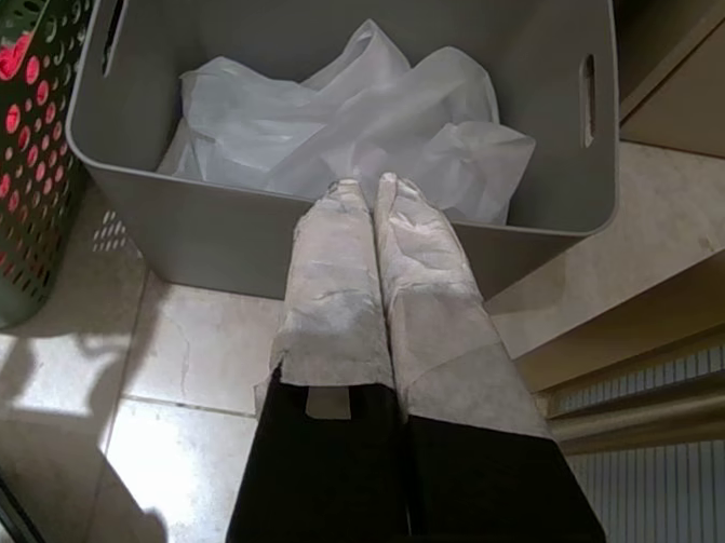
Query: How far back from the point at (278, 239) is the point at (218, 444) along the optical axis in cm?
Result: 14.1 centimeters
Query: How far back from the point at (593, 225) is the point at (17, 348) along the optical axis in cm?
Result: 17.8 centimeters
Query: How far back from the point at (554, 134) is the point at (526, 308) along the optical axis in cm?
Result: 18.6 centimeters
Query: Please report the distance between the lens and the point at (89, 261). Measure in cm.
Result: 69.1 centimeters
